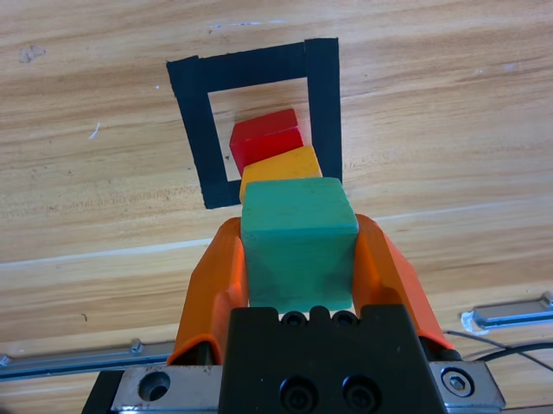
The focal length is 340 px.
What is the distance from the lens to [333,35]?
0.20 metres

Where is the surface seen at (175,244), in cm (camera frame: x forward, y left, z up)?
(27.1, 7.9, -2.8)

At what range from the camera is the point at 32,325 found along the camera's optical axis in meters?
0.31

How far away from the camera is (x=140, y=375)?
7.6 cm

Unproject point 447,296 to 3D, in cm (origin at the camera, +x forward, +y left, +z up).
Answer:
(30.9, -15.7, -8.0)

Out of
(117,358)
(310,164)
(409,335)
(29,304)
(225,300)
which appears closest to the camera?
(409,335)

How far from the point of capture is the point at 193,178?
24.2 cm

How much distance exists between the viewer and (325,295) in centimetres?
13.3

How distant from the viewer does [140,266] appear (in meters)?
0.28

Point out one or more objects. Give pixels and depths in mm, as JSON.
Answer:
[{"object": "tape", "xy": [321, 86], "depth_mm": 211}, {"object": "green cube", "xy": [298, 242], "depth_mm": 121}]

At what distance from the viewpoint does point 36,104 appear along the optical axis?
0.695 feet

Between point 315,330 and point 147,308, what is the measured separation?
271 mm

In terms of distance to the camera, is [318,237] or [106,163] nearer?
[318,237]

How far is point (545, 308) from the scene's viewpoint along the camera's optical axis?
0.31m

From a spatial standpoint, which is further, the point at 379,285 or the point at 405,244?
the point at 405,244

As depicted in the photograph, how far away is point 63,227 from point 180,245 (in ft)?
0.29

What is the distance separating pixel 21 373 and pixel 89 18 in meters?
0.33

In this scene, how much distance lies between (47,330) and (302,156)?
306mm
